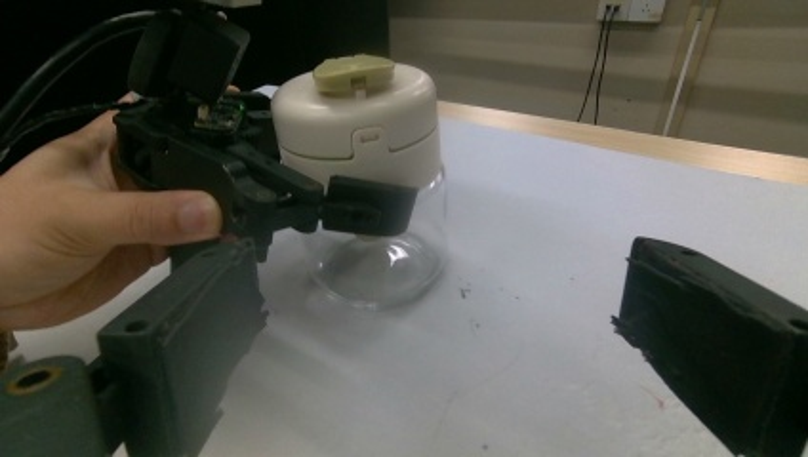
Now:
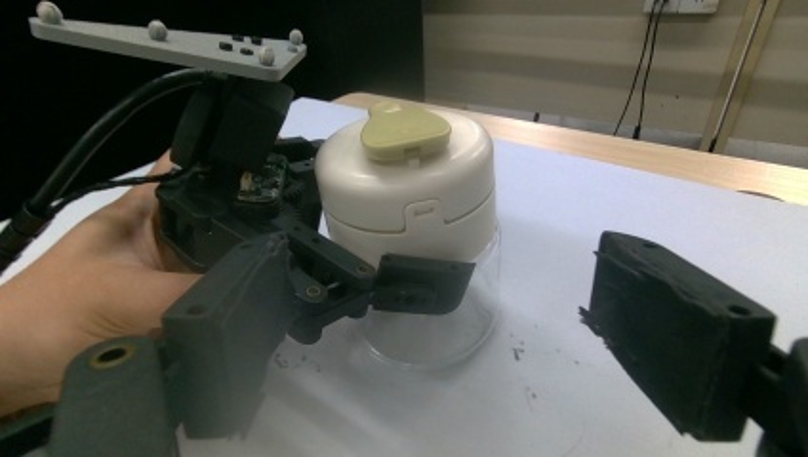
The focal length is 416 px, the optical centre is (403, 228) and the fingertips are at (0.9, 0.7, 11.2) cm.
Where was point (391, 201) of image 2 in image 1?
[339, 128]
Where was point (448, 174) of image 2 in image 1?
[392, 105]
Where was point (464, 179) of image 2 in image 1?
[407, 111]
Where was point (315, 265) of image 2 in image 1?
[267, 178]
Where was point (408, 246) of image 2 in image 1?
[356, 171]
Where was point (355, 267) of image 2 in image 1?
[304, 182]
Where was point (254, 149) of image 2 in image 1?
[210, 74]
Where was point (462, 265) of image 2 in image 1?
[406, 188]
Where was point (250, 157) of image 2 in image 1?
[206, 82]
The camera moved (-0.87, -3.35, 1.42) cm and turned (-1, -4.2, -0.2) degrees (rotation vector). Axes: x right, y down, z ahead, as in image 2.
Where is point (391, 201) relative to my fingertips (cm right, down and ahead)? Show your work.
Same point in image 1: (339, 128)
Lens distortion: small
With the camera's turn undone = (339, 128) rotated by (1, 4.2, 0.2) degrees = (370, 121)
Disparity in y = 121 − 201 = -80 px
Pixels from centre = 121 − 228 = -107 px
Depth = (focal length × move down − pixels from centre × move ahead) / disparity = (416 × (-3.35) − (-107) × 1.42) / (-80) = (-1393.6 − (-151.94)) / (-80) = -1241.66 / (-80) = 15.5 cm
Right of the camera = (x − centre x) × depth / focal length = (391 − 403) × 15.5 / 416 = -0.4 cm
Down from the camera = (y − centre y) × depth / focal length = (201 − 228) × 15.5 / 416 = -1.0 cm
From the fingertips = (right, down, depth) − fingertips = (-0.4, -1.0, 15.5) − (0.9, 0.7, 11.2) = (-1.3, -1.7, 4.3) cm
Between the fingers? no
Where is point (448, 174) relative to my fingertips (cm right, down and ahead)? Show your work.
Same point in image 1: (392, 105)
Lens distortion: small
With the camera's turn undone = (392, 105) rotated by (1, 4.2, 0.2) degrees = (423, 97)
Disparity in y = 97 − 174 = -77 px
Pixels from centre = 97 − 228 = -131 px
Depth = (focal length × move down − pixels from centre × move ahead) / disparity = (416 × (-3.35) − (-131) × 1.42) / (-77) = (-1393.6 − (-186.02)) / (-77) = -1207.58 / (-77) = 15.7 cm
Right of the camera = (x − centre x) × depth / focal length = (448 − 403) × 15.7 / 416 = 1.7 cm
Down from the camera = (y − centre y) × depth / focal length = (174 − 228) × 15.7 / 416 = -2.0 cm
From the fingertips = (right, down, depth) − fingertips = (1.7, -2.0, 15.7) − (0.9, 0.7, 11.2) = (0.8, -2.7, 4.5) cm
Between the fingers? no
